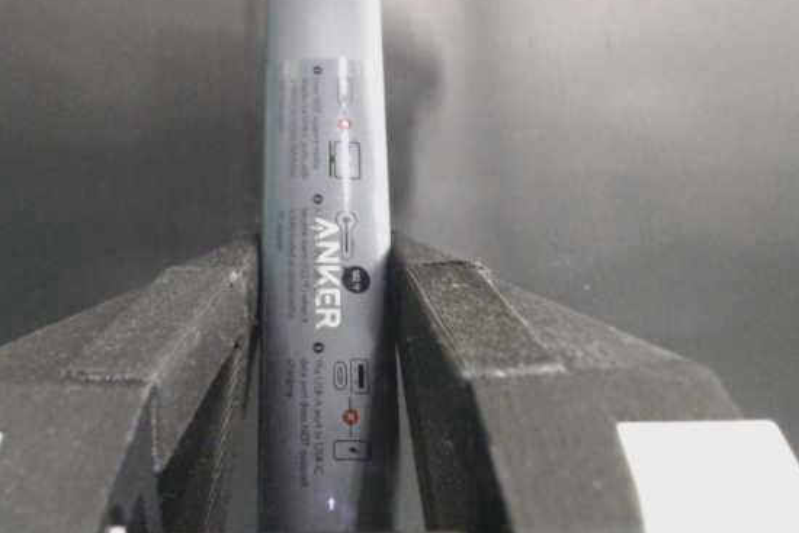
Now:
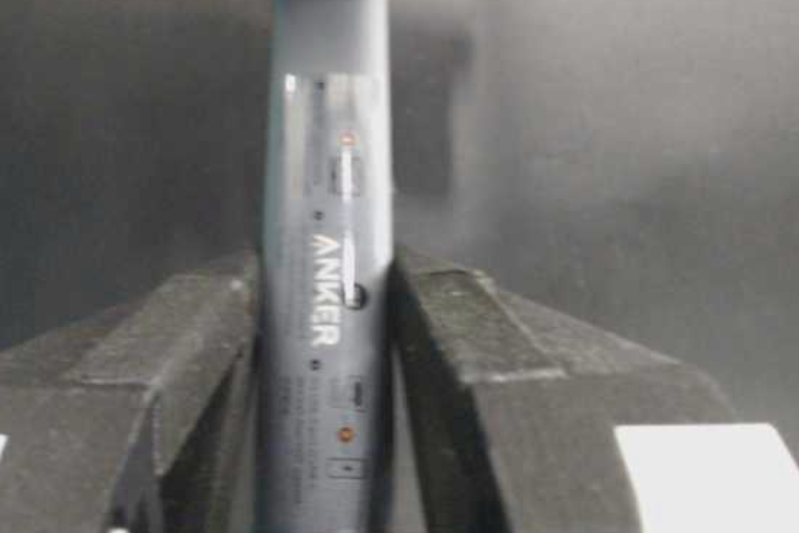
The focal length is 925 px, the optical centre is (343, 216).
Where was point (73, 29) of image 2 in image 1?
out of view
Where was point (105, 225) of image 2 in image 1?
[117, 140]
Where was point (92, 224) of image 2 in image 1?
[105, 139]
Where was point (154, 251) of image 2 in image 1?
[160, 165]
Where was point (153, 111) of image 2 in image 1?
[166, 45]
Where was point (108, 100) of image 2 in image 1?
[126, 34]
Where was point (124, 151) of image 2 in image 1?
[138, 77]
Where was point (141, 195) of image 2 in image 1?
[151, 115]
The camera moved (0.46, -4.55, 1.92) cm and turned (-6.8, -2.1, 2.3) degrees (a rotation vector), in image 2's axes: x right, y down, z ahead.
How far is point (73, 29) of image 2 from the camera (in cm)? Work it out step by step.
In image 1: out of view, so can't triangulate
Depth by eye ≈ 21.8 cm
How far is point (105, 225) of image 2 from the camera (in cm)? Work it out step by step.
In image 1: (117, 140)
Lens distortion: small
With the camera's turn undone = (117, 140) rotated by (6.8, 2.1, -2.3) degrees = (144, 38)
Shift in y = 38 − 225 = -187 px
Pixels from centre = 38 − 216 = -178 px
Depth = (focal length × move down − pixels from centre × move ahead) ÷ shift = (925 × (-4.55) − (-178) × 1.92) ÷ (-187) = (-4208.75 − (-341.76)) ÷ (-187) = -3866.99 ÷ (-187) = 20.7 cm
